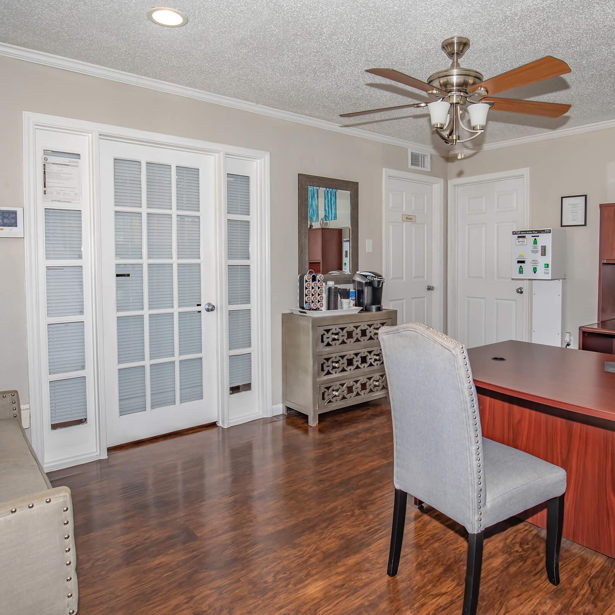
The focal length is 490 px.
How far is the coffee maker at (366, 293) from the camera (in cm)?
423.4
